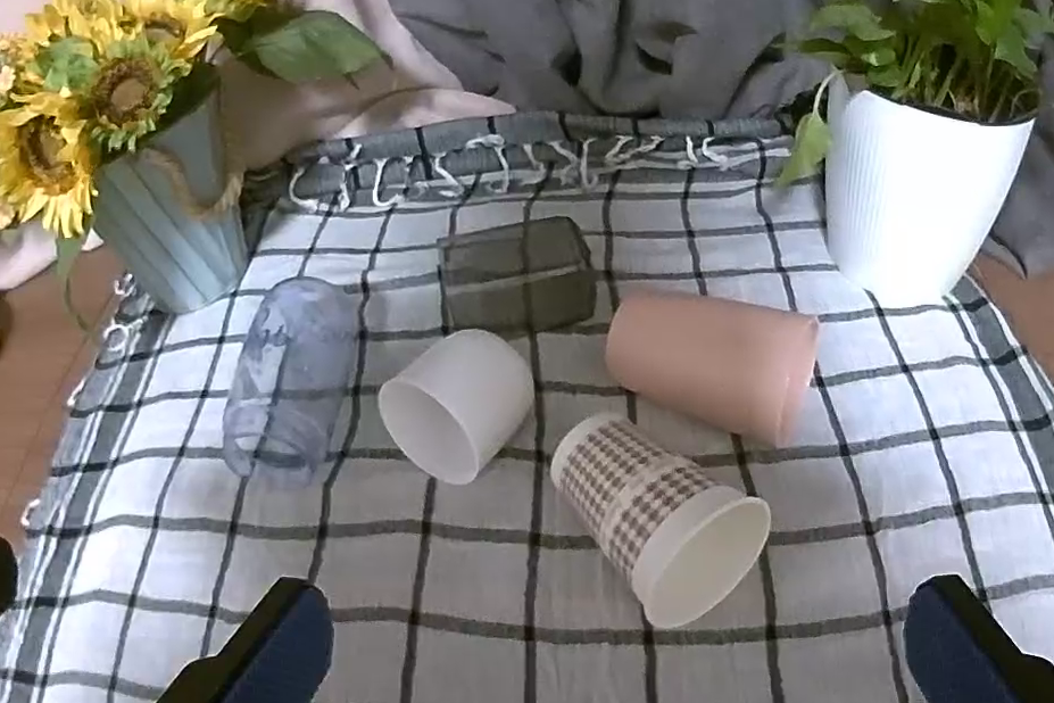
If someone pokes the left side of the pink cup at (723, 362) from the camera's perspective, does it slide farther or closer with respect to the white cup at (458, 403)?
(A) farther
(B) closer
A

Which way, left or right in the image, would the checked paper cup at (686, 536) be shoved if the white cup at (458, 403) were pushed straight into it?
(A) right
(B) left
A

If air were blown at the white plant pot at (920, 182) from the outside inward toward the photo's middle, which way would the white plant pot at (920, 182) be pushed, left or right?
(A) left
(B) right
A

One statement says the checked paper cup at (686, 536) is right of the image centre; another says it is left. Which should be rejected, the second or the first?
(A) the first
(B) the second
B

